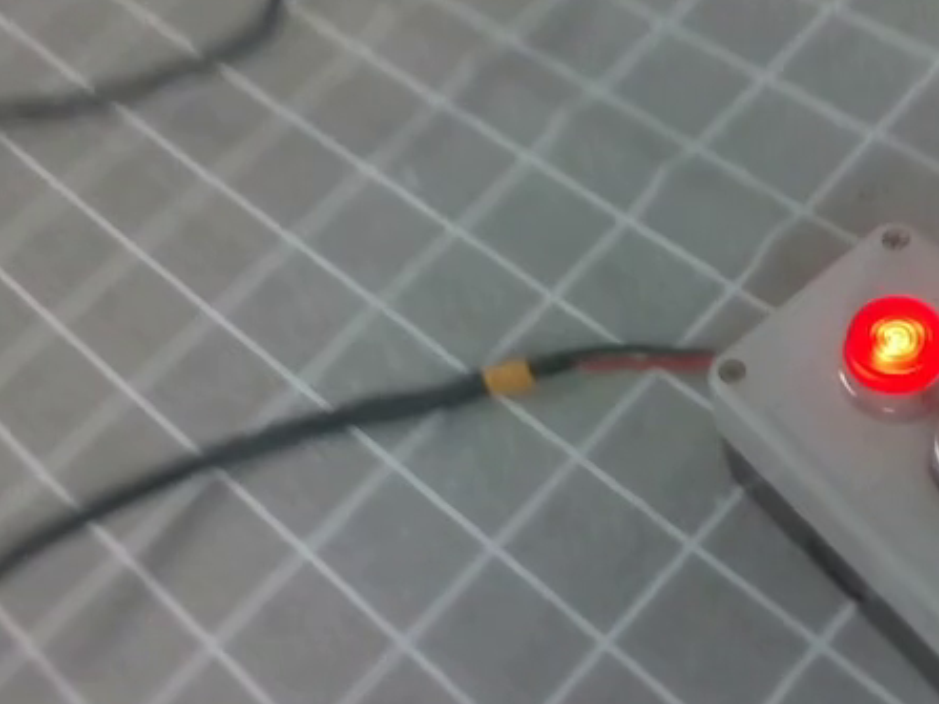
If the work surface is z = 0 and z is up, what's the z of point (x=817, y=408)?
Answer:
around 0.067 meters
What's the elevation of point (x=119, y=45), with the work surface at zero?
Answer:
around 0.000 meters
